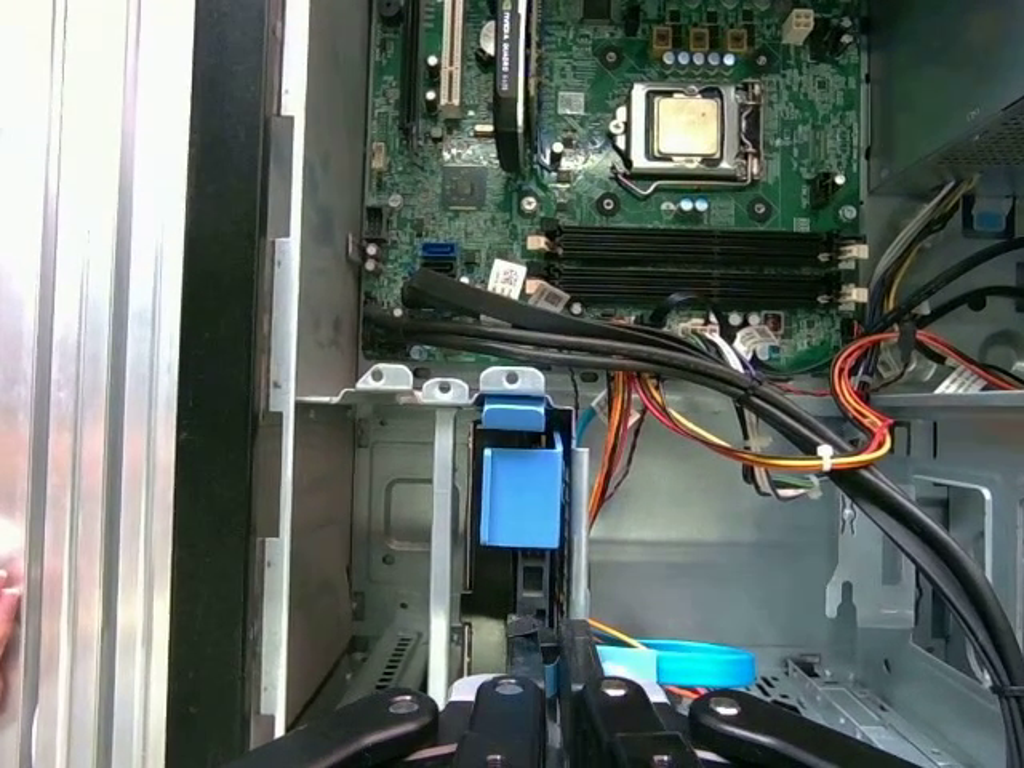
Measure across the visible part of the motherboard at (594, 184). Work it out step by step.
True size ≈ 24.5 cm
Endpoints: (367, 184), (860, 184)
Apparent size = 860 - 367 = 493 px
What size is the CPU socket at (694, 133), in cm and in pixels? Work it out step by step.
True size ≈ 7.3 cm
Endpoints: (613, 135), (760, 133)
Apparent size = sqrt((760 - 613)^2 + (135 - 133)^2) = 147 px
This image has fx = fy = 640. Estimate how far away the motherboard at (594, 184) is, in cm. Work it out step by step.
Depth = focal length * true size / apparent size = 640 * 24.5 / 493 = 31.8 cm
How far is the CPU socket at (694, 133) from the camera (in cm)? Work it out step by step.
Depth = focal length * true size / apparent size = 640 * 7.3 / 147 = 31.8 cm
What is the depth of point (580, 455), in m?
0.179
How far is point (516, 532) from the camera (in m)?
0.167
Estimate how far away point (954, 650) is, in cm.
29.8
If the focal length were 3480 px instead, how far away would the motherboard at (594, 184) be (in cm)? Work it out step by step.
Depth = focal length * true size / apparent size = 3480 * 24.5 / 493 = 172.9 cm
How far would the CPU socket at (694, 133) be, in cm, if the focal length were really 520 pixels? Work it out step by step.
Depth = focal length * true size / apparent size = 520 * 7.3 / 147 = 25.8 cm
